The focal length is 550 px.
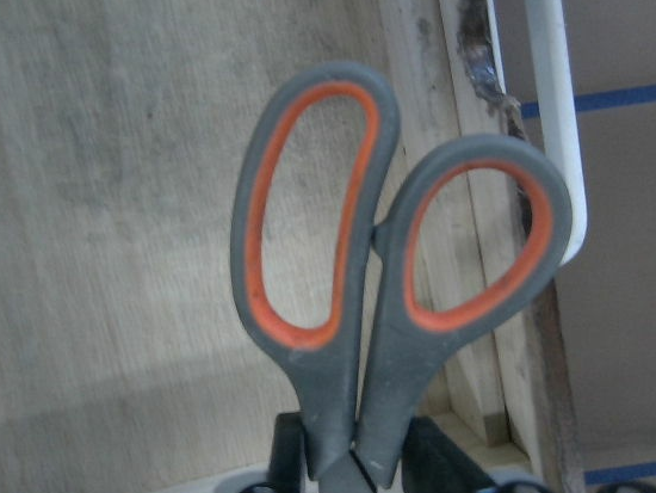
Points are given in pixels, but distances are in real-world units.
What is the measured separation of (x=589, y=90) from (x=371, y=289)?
24.3cm

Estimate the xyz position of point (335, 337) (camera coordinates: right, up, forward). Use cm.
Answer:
(0.2, -2.3, 13.9)

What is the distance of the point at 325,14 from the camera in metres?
0.23

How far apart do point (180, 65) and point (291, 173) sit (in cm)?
6.1

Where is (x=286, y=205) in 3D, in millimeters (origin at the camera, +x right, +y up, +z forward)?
(-17, 17, 233)

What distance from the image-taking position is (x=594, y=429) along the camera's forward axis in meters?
0.37

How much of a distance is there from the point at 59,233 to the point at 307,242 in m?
0.10

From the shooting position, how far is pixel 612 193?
13.70 inches

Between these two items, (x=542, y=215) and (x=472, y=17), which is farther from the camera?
(x=472, y=17)

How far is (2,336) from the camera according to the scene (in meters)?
0.22

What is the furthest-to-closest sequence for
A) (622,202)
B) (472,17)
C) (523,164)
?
(622,202), (472,17), (523,164)

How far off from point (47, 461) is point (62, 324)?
0.06 metres

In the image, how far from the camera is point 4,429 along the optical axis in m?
0.22

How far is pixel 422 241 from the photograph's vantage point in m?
0.24

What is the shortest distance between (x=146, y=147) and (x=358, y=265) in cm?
12.2

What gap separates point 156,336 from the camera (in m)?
0.23

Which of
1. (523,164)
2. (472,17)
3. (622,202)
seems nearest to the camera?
(523,164)

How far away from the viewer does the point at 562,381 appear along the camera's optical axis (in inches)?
7.43

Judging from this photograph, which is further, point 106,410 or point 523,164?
point 106,410

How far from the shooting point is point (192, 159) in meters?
0.22

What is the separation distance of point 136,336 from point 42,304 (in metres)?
0.04

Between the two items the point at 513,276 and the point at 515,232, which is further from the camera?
the point at 515,232

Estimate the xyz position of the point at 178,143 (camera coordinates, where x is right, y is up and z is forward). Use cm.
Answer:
(-6.0, 4.1, 22.2)
